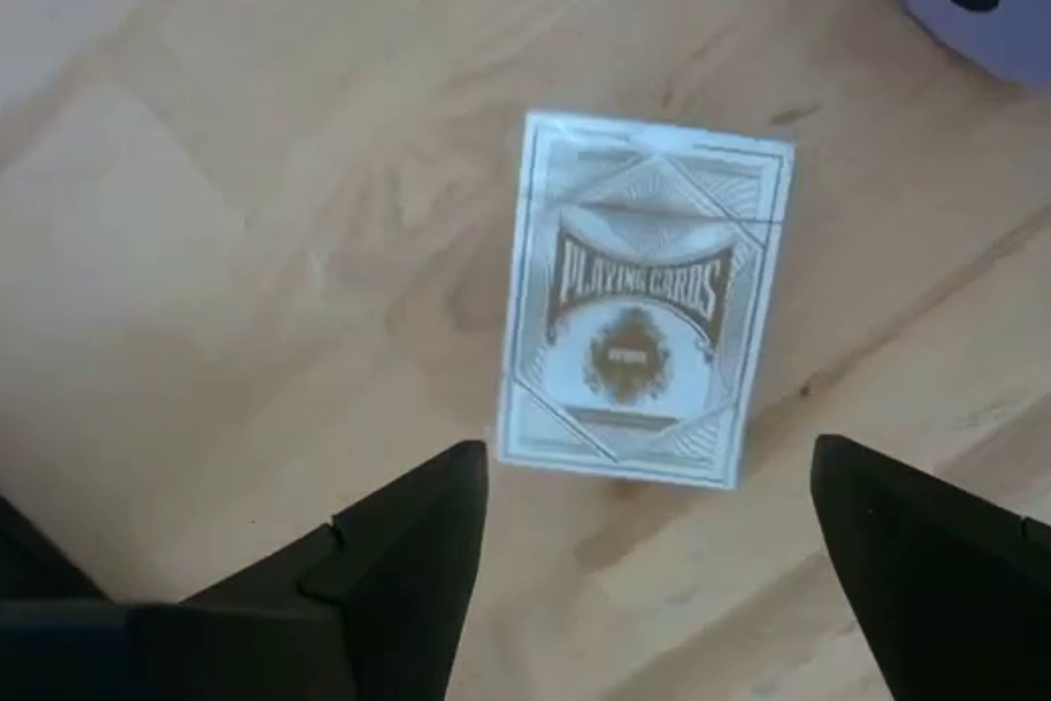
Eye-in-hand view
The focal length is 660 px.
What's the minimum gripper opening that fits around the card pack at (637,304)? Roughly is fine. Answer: ~0.06 m
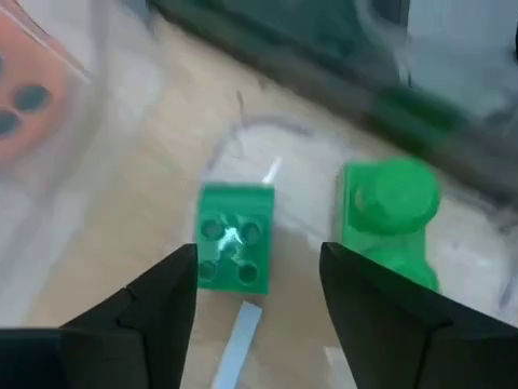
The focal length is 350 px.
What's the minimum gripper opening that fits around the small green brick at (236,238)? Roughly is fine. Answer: ~0.03 m
